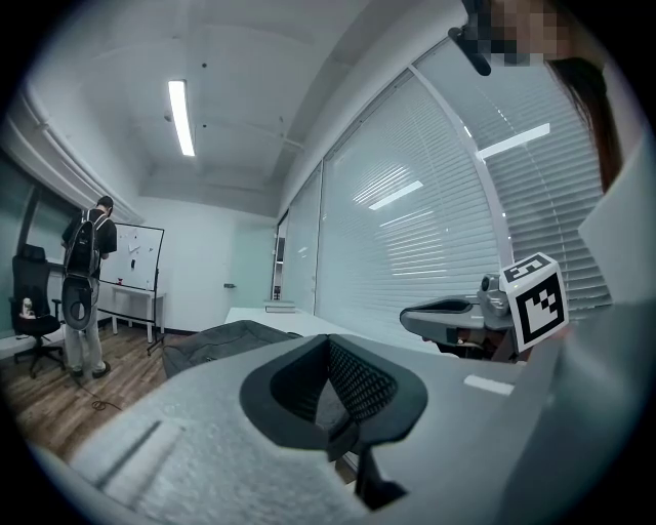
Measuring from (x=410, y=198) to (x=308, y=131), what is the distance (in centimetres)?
250.3

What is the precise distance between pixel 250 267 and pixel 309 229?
192.3cm

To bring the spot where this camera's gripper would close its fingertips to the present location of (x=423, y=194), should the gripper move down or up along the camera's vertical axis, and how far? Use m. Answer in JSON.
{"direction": "up", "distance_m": 0.310}

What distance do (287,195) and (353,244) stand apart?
226.3cm

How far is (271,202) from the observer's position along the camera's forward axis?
3.198 m

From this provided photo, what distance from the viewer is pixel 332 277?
1004 mm

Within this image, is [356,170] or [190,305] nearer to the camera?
[356,170]

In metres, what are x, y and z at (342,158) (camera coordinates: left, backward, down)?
(-0.114, -1.103, -0.817)

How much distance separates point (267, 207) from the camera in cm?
313.9

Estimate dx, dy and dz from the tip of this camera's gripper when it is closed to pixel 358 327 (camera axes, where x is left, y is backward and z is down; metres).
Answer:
(-0.141, -0.628, 0.287)

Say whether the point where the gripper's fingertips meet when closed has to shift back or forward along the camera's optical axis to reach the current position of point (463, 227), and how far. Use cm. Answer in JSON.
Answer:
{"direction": "forward", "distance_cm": 27.5}

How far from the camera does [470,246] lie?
36.3 cm

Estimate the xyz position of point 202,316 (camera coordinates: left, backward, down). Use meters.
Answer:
(2.295, -2.265, 1.020)

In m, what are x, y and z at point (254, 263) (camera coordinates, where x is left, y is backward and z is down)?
(1.452, -2.869, 0.051)

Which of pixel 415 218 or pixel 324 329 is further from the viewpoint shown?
pixel 324 329

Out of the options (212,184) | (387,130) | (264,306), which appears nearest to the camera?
(387,130)

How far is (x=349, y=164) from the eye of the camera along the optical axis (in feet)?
3.321

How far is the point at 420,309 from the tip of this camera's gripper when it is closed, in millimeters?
135

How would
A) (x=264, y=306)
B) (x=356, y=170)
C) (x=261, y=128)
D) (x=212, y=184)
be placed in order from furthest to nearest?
1. (x=212, y=184)
2. (x=261, y=128)
3. (x=264, y=306)
4. (x=356, y=170)

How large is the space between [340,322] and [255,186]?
11.274ft

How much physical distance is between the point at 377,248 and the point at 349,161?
747mm

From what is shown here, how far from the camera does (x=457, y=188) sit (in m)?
0.401

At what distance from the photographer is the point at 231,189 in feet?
9.208

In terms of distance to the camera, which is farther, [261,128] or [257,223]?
[257,223]

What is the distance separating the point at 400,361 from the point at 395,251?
1.994 feet

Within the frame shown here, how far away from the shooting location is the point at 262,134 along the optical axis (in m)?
1.964

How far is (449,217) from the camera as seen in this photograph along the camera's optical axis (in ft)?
1.404
